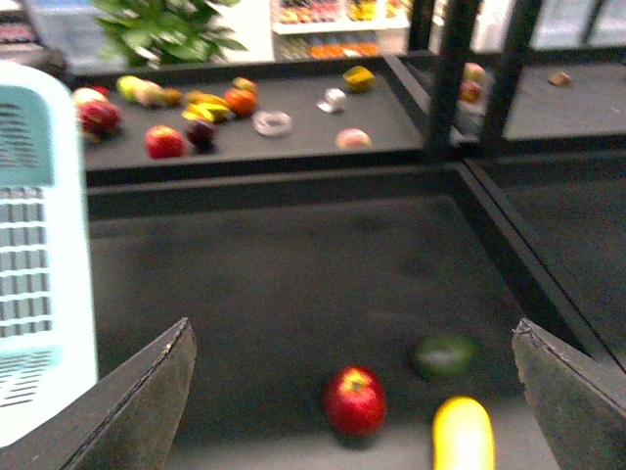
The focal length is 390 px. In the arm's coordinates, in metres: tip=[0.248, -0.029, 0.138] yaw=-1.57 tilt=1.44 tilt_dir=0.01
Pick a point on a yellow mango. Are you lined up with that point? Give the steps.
Yellow mango: at (463, 437)
Going straight down, the gripper lands: below the image
Error right in the image ≈ 0.142 m
Error up in the image ≈ 0.142 m
Image right, in the arm's axes = (cos(yaw), sin(yaw)) = (cos(-1.57), sin(-1.57)) = (0.001, -1.000)
Image up, in the arm's axes = (-sin(yaw), cos(yaw)) = (1.000, 0.001)
Move = error right * image right + error up * image up = 0.142 * (0.001, -1.000) + 0.142 * (1.000, 0.001) = (0.142, -0.142) m
New position = tip + move = (0.248, -0.029) + (0.142, -0.142) = (0.390, -0.171) m
Distance to move = sqrt(0.142^2 + (-0.142)^2) = 0.201 m
Lined up (within 0.02 m)? 0.201 >= 0.02, so no
